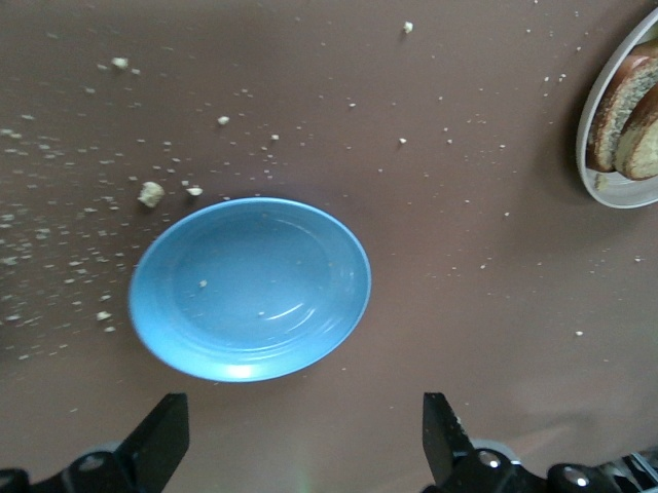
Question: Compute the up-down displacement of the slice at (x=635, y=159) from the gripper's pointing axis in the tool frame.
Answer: Up by 12.4 cm

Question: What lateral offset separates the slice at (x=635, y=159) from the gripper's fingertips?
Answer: Right by 26.6 cm

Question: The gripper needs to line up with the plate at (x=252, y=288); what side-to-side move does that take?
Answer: Left by 6.1 cm

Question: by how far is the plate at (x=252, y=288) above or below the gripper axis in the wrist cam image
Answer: Up by 1.3 cm

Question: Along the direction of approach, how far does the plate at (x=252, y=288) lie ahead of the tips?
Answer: 18.9 cm

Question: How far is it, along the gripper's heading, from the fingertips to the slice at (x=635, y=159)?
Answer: 18.1 cm

